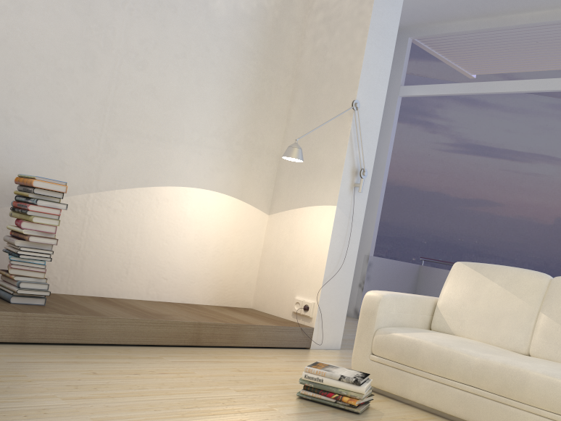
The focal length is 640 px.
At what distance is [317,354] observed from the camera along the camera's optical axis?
460 cm

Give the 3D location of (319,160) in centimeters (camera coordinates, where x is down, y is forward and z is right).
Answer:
(-39, 502, 30)

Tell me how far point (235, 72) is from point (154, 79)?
736 mm

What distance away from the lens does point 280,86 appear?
5266mm

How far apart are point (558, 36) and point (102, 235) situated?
545 centimetres

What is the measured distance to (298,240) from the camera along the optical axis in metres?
5.04

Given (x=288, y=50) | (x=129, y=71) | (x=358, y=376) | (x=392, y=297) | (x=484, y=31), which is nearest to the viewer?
(x=358, y=376)

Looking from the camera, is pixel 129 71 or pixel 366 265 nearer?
pixel 129 71

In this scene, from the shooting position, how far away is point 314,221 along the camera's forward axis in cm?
495

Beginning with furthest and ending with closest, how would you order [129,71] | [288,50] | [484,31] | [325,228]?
[484,31] > [288,50] > [325,228] > [129,71]

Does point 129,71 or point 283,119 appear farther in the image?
point 283,119

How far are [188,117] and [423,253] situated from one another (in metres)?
7.20

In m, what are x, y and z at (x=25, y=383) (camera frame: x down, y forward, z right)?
(0.70, 2.59, -1.03)

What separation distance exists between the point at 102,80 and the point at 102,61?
12 centimetres

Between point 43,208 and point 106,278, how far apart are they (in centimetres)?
94

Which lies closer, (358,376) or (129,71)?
(358,376)

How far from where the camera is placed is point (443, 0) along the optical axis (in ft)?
22.5

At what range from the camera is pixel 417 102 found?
11.2 metres

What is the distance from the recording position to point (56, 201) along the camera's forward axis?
362 centimetres

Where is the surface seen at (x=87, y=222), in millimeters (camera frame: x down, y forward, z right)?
(81, 4197, -1260)

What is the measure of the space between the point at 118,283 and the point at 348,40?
2527mm

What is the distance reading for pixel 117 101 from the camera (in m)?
4.26

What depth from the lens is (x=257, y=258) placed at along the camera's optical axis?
17.3 feet
